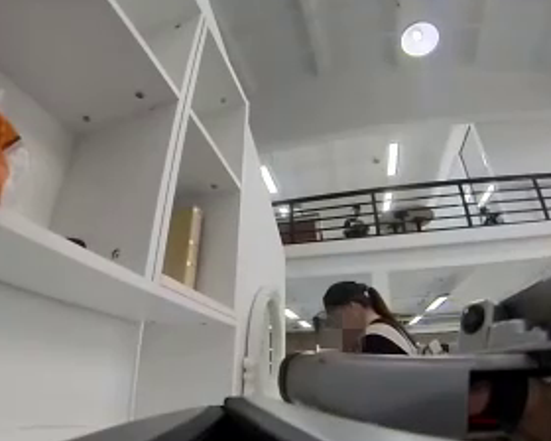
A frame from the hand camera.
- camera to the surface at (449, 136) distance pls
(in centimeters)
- Approximately 461.3 cm.
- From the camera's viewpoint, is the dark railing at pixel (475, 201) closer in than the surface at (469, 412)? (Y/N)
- N
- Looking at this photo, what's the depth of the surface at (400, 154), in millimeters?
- Maybe 4979 mm.
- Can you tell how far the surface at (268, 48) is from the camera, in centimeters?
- 403.2 cm or so.
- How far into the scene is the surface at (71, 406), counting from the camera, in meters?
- 0.377 m.
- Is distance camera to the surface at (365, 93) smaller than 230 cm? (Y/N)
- N
